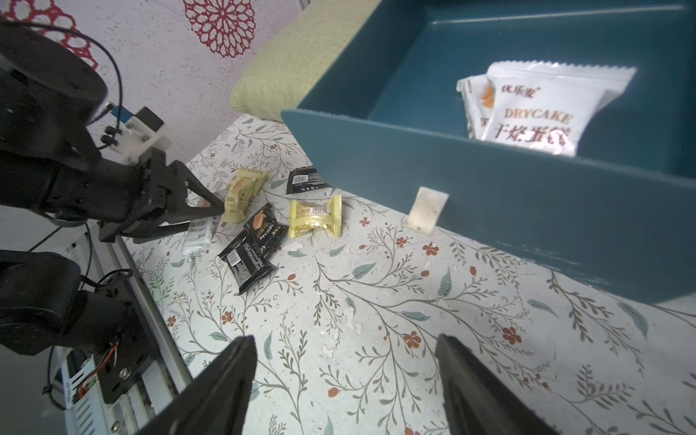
If the two objects switched spots, which would shift right in the camera's view, the black packet at 266,231 or the white packet at 549,97? the black packet
Would the white packet at 549,97 appear on the left or right if this photo were shown unmirrored? right
Which would a tape measure from the camera show a smaller reading for, the black packet at 266,231 or the white packet at 549,97? the white packet
Cutting a taut straight cable from the camera to each object, which object, the yellow crinkly packet at 310,216 or the white packet at 549,97, gets the shorter cable? the white packet
